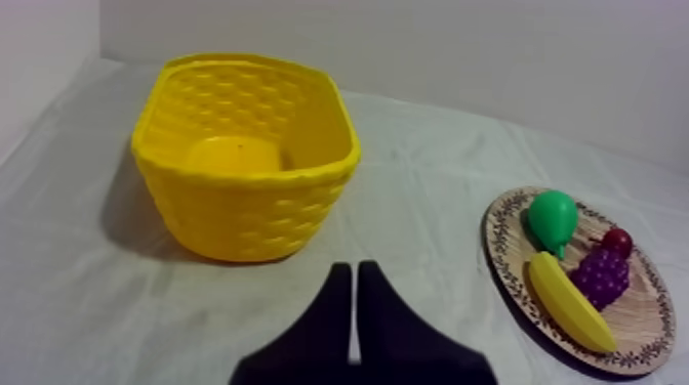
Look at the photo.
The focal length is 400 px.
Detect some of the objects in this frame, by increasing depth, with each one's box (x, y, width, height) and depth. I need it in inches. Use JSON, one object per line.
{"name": "yellow toy banana", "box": [529, 252, 87, 100], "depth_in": 13.5}
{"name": "purple toy grapes", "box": [570, 248, 60, 63], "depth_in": 14.7}
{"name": "round patterned plate", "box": [483, 187, 193, 189], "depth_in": 15.2}
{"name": "red toy cherry", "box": [601, 228, 33, 31], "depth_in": 17.6}
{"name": "green toy pear", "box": [527, 190, 51, 70], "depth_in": 17.7}
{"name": "yellow plastic basket", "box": [132, 53, 228, 209], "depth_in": 17.8}

